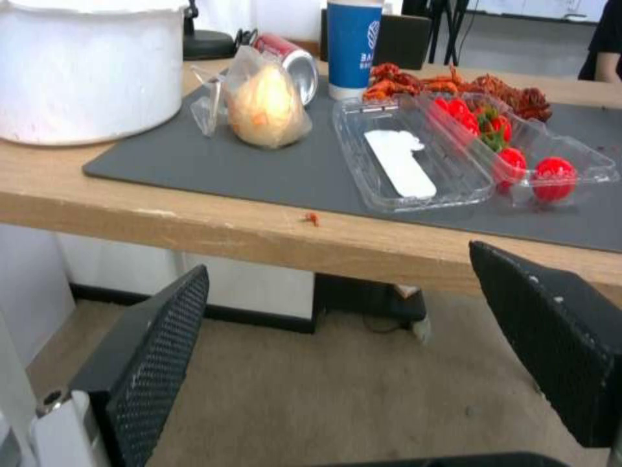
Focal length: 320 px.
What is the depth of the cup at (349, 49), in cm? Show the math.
True size ≈ 6.3 cm
Edges: (328, 49), (374, 49)
Size in pixels = 374 − 328 = 46 px
Distance = focal length × true size / size in pixels = 320 × 6.3 / 46 = 43.8 cm
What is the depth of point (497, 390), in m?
1.07
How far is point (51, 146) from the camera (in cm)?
29.1
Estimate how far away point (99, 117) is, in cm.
29.0
